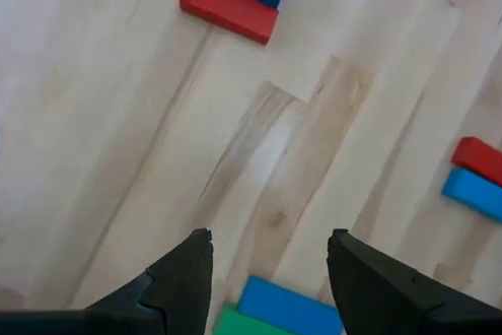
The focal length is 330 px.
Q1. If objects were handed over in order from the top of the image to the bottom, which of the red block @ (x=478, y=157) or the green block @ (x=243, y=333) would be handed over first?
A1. the red block

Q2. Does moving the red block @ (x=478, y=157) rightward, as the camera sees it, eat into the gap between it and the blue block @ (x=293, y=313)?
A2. no

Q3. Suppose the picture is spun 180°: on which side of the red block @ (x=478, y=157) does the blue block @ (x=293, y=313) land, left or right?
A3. right

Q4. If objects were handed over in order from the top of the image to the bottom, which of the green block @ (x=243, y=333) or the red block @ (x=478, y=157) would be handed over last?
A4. the green block

